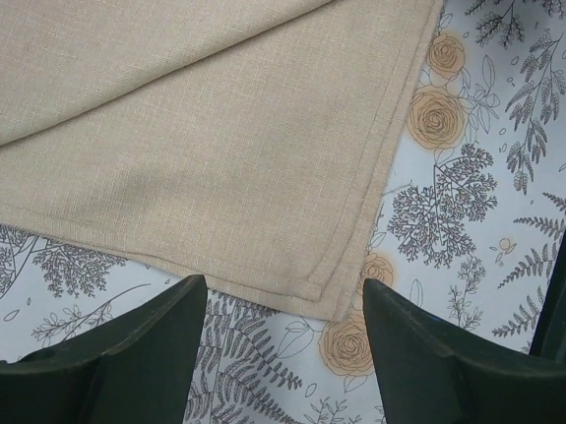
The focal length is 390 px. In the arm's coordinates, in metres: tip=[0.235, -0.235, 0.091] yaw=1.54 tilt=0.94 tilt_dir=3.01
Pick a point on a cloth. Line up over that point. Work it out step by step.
Cloth: at (212, 138)
Going straight down, the gripper lands at: (267, 278)
Error right in the picture ≈ -0.032 m
Error up in the picture ≈ 0.079 m
Picture right, in the arm's axes = (cos(yaw), sin(yaw)) = (cos(1.54), sin(1.54)) = (0.031, 1.000)
Picture up, in the arm's axes = (-sin(yaw), cos(yaw)) = (-1.000, 0.031)
Move = error right × picture right + error up × picture up = -0.032 × (0.031, 1.000) + 0.079 × (-1.000, 0.031) = (-0.080, -0.030) m
New position = tip + move = (0.235, -0.235) + (-0.080, -0.030) = (0.155, -0.265) m
Length of the move = √((-0.080)² + (-0.030)²) = 0.085 m
Already lined up (within 0.02 m)? 0.085 ≥ 0.02, so no
